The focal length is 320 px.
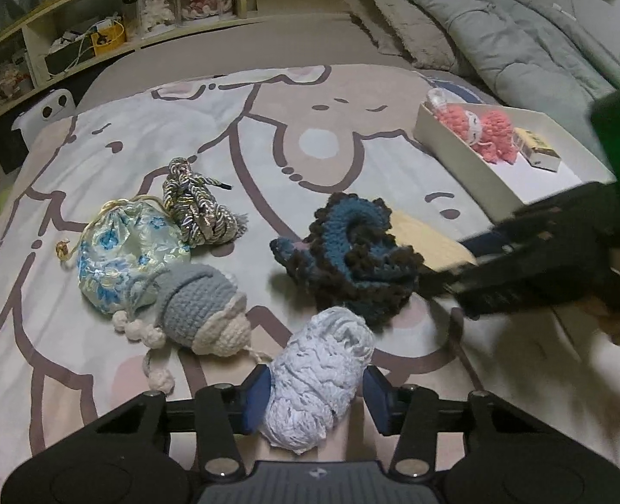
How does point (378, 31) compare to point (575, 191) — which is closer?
point (575, 191)

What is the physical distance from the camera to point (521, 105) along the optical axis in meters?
0.496

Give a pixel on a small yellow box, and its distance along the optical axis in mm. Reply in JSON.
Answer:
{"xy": [538, 148], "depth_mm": 343}

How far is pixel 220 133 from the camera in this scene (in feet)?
1.156

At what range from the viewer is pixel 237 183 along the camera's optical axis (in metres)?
0.289

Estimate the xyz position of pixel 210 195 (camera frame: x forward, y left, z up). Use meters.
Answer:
(0.234, 0.075, 0.044)

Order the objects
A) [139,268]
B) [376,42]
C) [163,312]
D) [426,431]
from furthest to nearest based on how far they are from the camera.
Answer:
[376,42]
[139,268]
[163,312]
[426,431]

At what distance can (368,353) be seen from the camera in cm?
14.7

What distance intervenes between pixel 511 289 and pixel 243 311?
140 mm

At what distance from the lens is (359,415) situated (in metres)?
0.159

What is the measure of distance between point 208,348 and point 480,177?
278 millimetres

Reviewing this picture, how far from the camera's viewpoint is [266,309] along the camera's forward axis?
0.203 m

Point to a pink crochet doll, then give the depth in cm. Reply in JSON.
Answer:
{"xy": [485, 131], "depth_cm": 33.3}

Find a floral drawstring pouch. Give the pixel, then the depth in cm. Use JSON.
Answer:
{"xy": [123, 259], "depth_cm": 19.5}

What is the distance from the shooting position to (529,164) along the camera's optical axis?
0.356m

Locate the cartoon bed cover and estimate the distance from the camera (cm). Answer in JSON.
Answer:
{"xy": [317, 111], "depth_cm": 39.1}

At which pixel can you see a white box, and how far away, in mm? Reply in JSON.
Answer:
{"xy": [546, 177], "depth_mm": 342}

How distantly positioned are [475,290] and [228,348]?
0.131 metres

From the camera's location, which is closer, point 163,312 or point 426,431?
point 426,431

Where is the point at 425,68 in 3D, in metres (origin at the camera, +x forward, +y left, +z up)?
(0.649, -0.268, 0.452)

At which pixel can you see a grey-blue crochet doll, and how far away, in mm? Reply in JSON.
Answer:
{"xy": [205, 310], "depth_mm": 158}

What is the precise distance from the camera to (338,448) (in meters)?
0.146
